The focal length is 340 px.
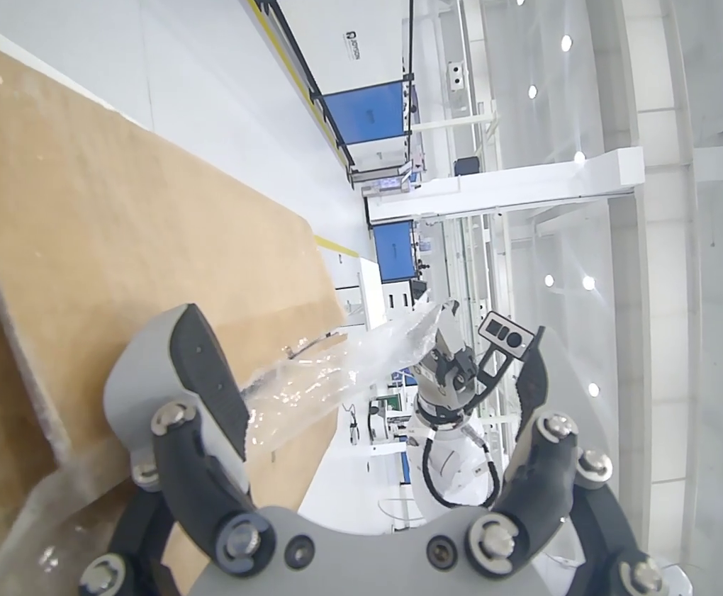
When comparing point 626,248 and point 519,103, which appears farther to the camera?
point 519,103

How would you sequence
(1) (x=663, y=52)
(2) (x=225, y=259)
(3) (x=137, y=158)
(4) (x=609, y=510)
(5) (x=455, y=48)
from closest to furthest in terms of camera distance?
(4) (x=609, y=510), (3) (x=137, y=158), (2) (x=225, y=259), (1) (x=663, y=52), (5) (x=455, y=48)

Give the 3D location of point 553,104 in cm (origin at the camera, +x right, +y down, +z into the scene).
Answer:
(300.5, -304.0, 519.9)

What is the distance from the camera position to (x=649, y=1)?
3.824 meters

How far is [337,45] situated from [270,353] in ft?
11.371

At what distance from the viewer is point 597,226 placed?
492.5 cm

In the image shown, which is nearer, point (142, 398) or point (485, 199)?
point (142, 398)

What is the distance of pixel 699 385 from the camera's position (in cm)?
402.6

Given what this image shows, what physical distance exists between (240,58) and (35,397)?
2524 millimetres

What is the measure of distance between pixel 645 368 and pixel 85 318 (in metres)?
5.915

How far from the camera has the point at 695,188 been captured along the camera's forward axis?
152.67 inches

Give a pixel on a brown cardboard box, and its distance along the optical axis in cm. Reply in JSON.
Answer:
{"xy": [88, 223], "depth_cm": 10.5}

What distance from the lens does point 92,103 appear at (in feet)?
0.383

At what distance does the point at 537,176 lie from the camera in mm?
5004

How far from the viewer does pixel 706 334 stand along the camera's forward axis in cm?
394.8

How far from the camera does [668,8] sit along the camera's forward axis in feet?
12.220

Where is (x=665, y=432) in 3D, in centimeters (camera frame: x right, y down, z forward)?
(415.7, 184.5, 421.4)

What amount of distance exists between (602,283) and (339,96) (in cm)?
451.5
